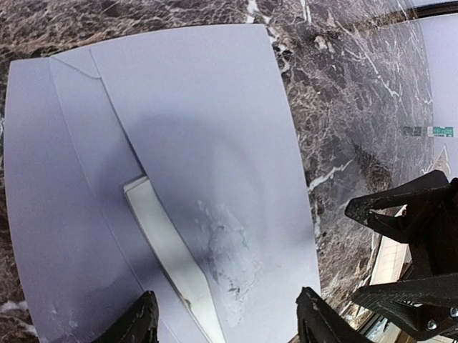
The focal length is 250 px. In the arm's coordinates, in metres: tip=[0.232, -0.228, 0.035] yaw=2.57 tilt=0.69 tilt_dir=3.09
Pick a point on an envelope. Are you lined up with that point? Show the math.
Envelope: at (180, 107)
Spot straight below the gripper: (202, 281)
Gap right in the image ≈ -0.007 m
Gap up in the image ≈ 0.081 m
Image right, in the arm's axes = (cos(yaw), sin(yaw)) = (cos(2.57), sin(2.57)) = (-0.841, 0.541)
Image up, in the arm's axes = (-sin(yaw), cos(yaw)) = (-0.541, -0.841)
Move = gap right × image right + gap up × image up = -0.007 × (-0.841, 0.541) + 0.081 × (-0.541, -0.841) = (-0.038, -0.072) m
Target = tip + move = (0.232, -0.228) + (-0.038, -0.072) = (0.194, -0.300) m
Distance to move = √((-0.038)² + (-0.072)²) = 0.081 m
Lined up (within 0.02 m)? 0.081 ≥ 0.02, so no
